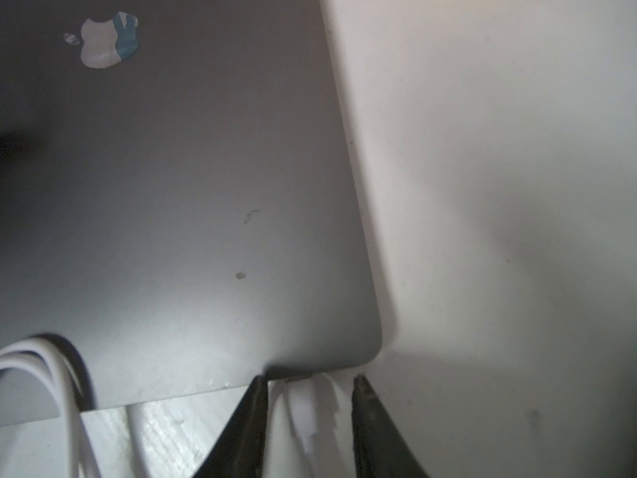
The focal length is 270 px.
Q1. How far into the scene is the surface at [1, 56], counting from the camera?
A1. 4.8in

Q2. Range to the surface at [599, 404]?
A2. 4.3in

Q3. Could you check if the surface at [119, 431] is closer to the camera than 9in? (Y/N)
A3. Y

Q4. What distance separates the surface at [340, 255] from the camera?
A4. 4.2in

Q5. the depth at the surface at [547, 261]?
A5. 4.8in

